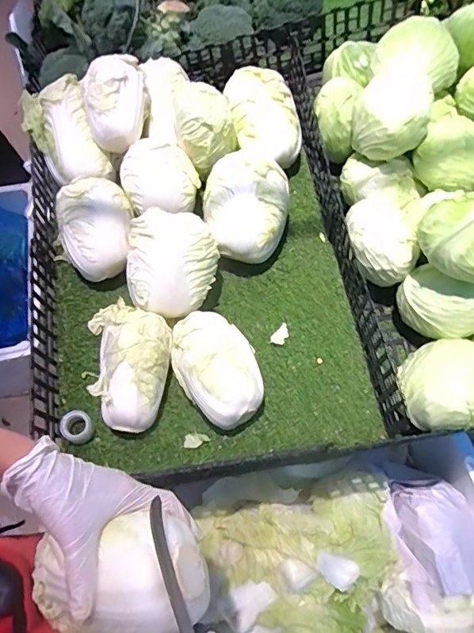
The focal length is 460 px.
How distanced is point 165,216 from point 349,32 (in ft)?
1.721

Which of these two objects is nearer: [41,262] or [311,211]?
[41,262]

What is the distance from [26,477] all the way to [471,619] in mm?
758

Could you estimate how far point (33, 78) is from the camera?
0.918 meters

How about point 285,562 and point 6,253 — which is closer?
point 285,562

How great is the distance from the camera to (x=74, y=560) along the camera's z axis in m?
0.350

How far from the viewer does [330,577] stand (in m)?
0.727

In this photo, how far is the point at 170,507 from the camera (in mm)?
417

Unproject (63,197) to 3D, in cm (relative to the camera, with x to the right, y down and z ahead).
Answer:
(-26.9, -18.4, 71.5)

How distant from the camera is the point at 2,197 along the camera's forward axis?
1.543 metres

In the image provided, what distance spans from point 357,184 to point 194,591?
612 millimetres

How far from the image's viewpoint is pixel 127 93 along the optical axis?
2.441ft

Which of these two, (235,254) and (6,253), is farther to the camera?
(6,253)

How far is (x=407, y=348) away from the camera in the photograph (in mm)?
720

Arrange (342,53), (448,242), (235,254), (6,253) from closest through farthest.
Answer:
(448,242), (235,254), (342,53), (6,253)

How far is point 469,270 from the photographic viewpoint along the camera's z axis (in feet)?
1.843

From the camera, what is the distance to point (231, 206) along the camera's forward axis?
0.695 meters

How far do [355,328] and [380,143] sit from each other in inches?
11.03

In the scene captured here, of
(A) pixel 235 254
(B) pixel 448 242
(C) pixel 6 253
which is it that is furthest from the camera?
(C) pixel 6 253

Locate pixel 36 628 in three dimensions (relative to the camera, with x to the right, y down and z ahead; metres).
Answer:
(-0.161, 0.251, 0.372)

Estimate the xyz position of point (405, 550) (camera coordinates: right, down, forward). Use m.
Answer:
(0.289, 0.402, 0.795)

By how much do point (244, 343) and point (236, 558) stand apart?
394mm

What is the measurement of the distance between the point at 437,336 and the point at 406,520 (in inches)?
14.46
